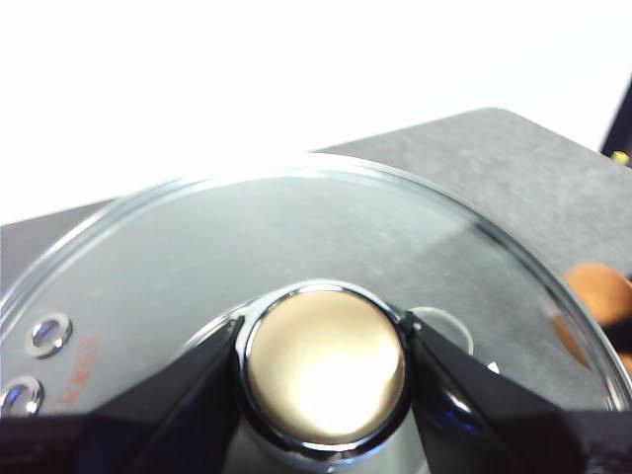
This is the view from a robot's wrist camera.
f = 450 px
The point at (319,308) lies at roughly 108 mm from the camera.
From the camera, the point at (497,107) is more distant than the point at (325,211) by 382 mm.
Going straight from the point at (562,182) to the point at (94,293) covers 812 mm.
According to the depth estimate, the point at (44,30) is 551 mm from the camera.
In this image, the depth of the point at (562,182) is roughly 851 mm.
